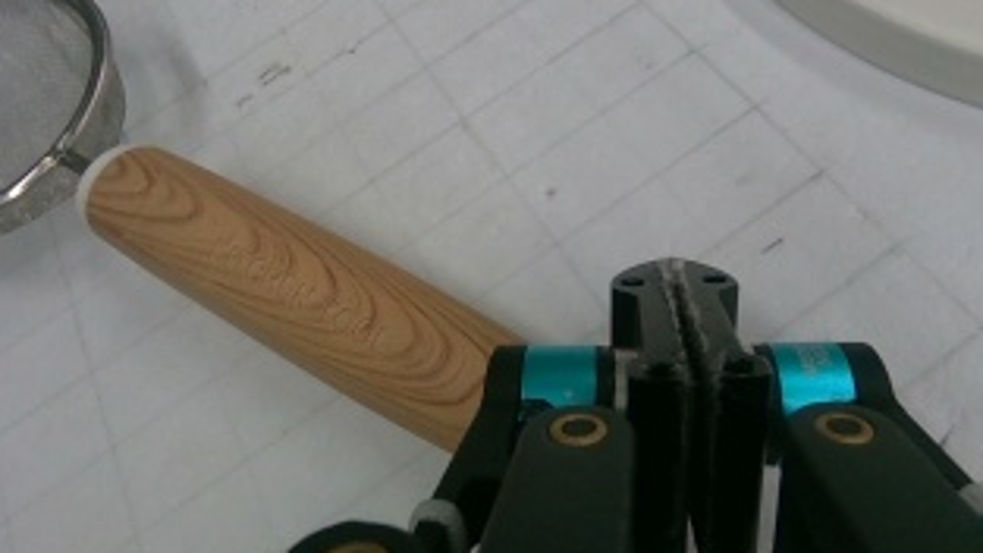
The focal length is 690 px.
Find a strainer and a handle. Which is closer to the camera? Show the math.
Strainer: pixel (1, 92), depth ~ 18.6 cm
Handle: pixel (277, 296), depth ~ 12.0 cm
Compare the depths: 12.0 < 18.6
Closer: handle
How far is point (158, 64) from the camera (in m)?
0.177
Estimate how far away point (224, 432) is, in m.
0.131
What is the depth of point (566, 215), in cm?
13.4
